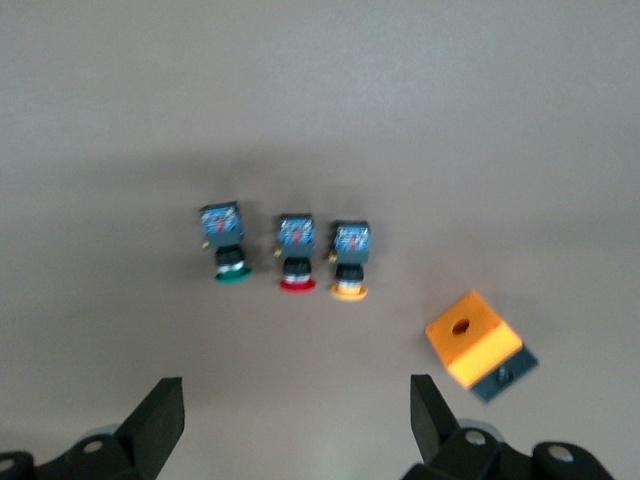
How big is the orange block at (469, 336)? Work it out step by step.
Actual size ≈ 7.9 cm
Edge pixels: (448, 310), (495, 368)
Size in pixels = √((495 − 448)² + (368 − 310)²) = 75 px
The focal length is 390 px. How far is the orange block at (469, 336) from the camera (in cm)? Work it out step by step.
Depth = focal length × actual size / size in pixels = 390 × 7.9 / 75 = 41.1 cm
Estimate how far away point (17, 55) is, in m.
0.344
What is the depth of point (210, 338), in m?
0.441
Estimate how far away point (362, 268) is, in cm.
40.3
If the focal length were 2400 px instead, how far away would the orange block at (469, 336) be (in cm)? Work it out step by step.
Depth = focal length × actual size / size in pixels = 2400 × 7.9 / 75 = 252.8 cm
